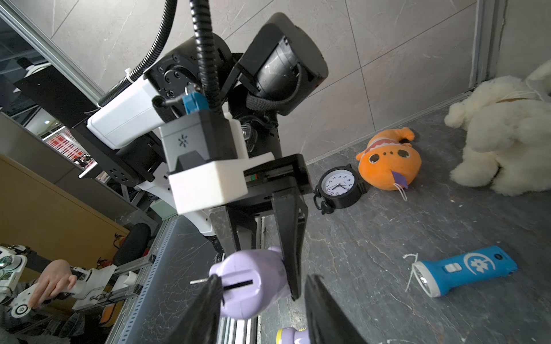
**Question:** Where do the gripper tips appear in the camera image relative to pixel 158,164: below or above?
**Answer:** below

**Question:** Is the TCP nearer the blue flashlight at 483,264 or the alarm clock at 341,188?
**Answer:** the blue flashlight

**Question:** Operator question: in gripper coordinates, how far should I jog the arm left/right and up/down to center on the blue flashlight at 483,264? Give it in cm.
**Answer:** 31.4cm to the right / 14.8cm down

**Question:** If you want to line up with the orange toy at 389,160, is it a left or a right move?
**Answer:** right

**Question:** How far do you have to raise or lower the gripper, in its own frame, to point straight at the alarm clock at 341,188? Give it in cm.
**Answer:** 16.7cm down

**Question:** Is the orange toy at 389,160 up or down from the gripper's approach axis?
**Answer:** down

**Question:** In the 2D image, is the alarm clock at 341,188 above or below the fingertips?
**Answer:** above

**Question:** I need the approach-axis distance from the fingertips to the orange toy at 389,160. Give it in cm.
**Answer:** about 31.3cm

